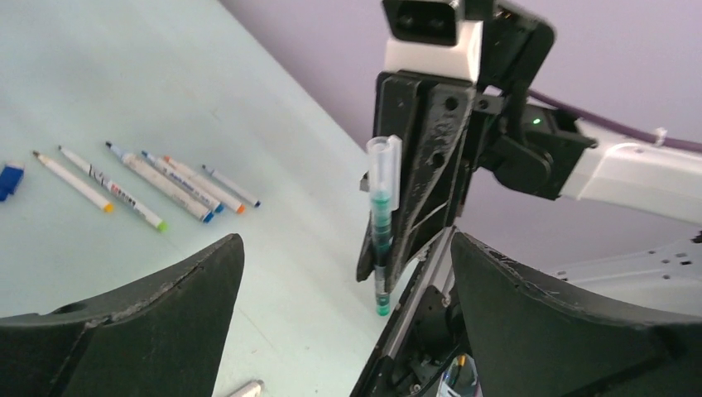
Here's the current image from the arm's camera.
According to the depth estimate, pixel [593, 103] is 56.7 cm from the camera.
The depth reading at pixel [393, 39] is 21.3 cm.
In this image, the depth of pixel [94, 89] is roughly 42.6 cm.
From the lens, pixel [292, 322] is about 40.8 cm away.
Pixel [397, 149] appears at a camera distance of 16.6 cm.
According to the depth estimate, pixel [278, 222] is 48.1 cm from the camera.
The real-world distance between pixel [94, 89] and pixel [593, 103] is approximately 71.4 cm.
